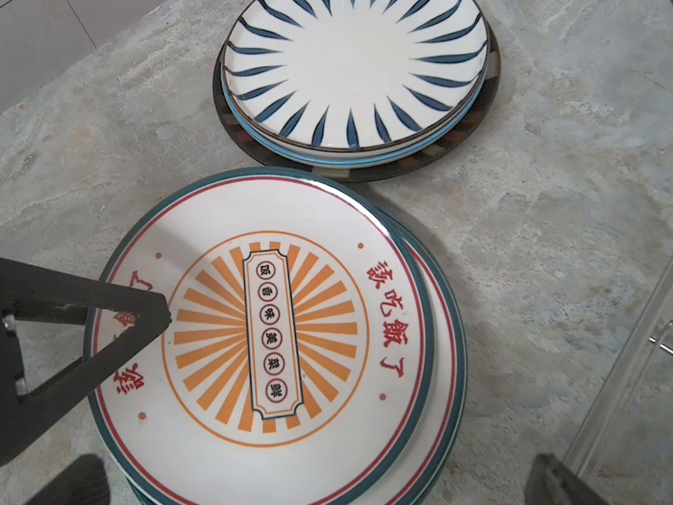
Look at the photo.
The orange sunburst plate seen at (265, 345) lies at roughly 9.1in from the camera.
The depth at pixel (57, 464) is 9.8in.
The range from the camera to the dark-rimmed plate seen at (464, 144) is 13.0in.
The actual distance between the dark-rimmed plate seen at (464, 144) and the orange sunburst plate seen at (265, 345) is close to 8.1in.
The camera is separated from pixel (408, 175) by 12.6in.
